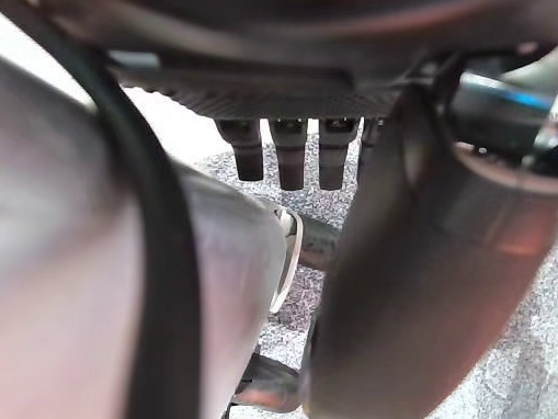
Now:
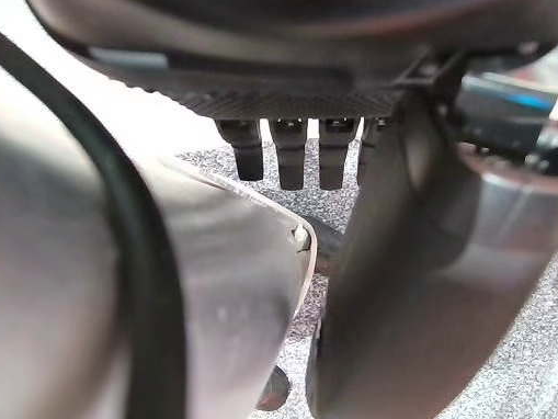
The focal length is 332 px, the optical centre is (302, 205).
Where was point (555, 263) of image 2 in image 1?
hidden
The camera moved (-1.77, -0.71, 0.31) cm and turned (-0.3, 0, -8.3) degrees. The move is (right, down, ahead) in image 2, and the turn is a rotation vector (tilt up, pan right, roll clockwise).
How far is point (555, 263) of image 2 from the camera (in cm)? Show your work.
In image 1: hidden, so can't triangulate
Estimated depth ≈ 53.6 cm
